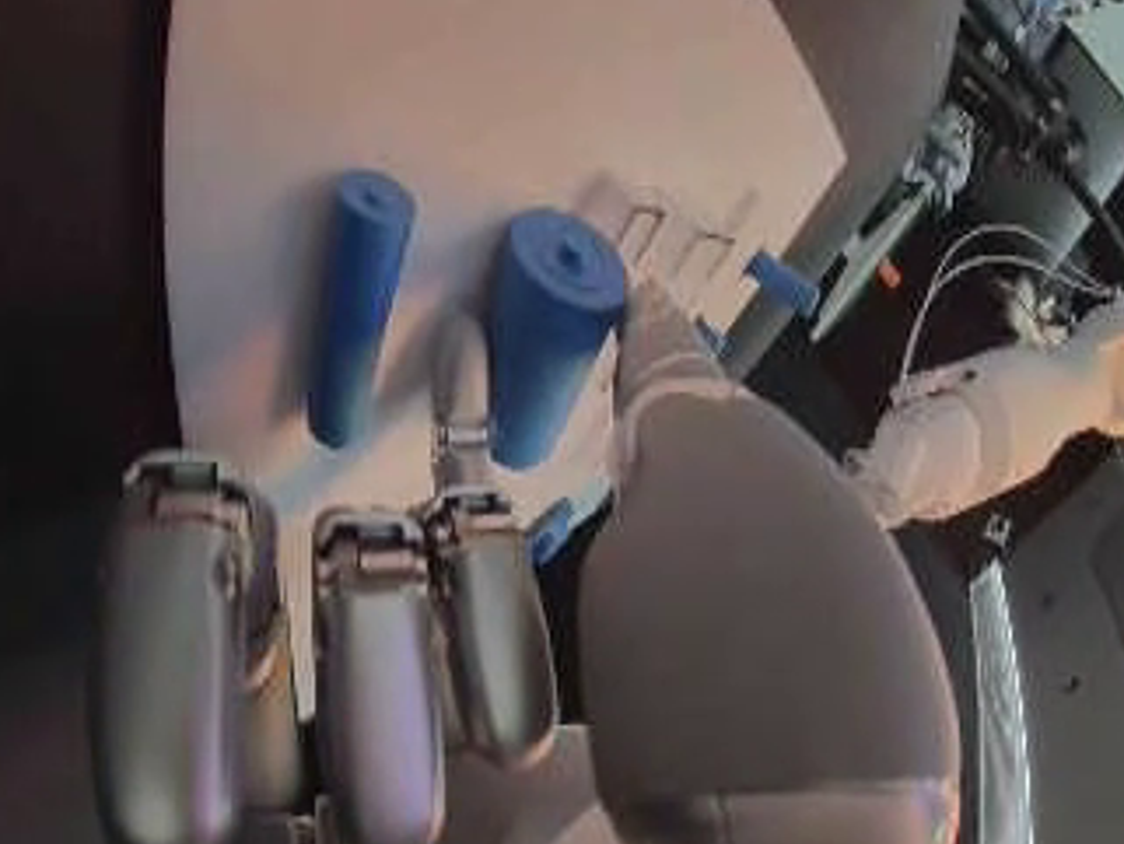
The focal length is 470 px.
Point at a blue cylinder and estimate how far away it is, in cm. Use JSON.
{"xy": [372, 225], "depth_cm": 7.1}
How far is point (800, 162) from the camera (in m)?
0.221
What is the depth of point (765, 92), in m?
0.148
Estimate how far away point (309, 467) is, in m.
0.123
